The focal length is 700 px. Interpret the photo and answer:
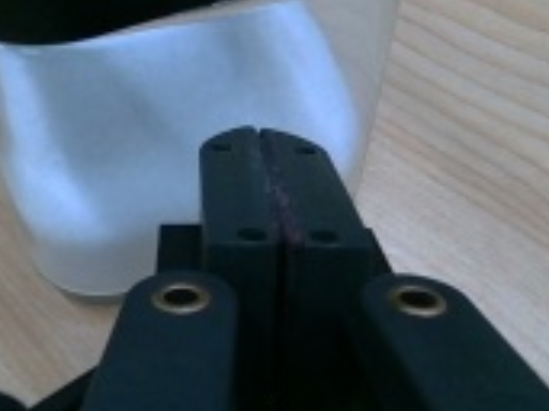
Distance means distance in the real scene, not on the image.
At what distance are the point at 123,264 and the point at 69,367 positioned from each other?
0.023 m

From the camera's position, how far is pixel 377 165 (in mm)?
162

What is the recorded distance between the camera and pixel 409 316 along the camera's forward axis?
7.3 centimetres

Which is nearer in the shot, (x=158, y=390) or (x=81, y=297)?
(x=158, y=390)

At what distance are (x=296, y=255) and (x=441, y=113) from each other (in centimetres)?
10.7

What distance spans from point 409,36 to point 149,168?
0.380 feet

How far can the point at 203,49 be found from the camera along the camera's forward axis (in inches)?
3.91

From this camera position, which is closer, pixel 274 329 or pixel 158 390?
pixel 158 390

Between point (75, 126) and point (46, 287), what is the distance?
48mm

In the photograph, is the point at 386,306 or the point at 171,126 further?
the point at 171,126

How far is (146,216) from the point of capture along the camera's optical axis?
4.10 inches

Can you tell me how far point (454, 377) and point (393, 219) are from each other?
90mm

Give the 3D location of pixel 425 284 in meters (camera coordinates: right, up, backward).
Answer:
(0.016, -0.008, -0.078)

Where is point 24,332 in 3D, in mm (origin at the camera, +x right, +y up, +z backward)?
(-48, -24, -131)

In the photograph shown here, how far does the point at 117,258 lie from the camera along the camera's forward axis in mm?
118

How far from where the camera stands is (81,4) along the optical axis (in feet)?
0.274

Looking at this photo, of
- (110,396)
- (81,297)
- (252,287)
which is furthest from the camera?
(81,297)

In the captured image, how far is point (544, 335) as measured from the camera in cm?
13.8

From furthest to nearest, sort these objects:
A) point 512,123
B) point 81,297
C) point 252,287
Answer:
point 512,123, point 81,297, point 252,287

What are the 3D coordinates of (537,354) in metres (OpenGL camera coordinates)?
(0.048, -0.027, -0.135)

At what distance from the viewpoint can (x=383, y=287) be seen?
0.077 meters

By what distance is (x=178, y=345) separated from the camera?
6.6cm

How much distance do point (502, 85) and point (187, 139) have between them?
11.2cm
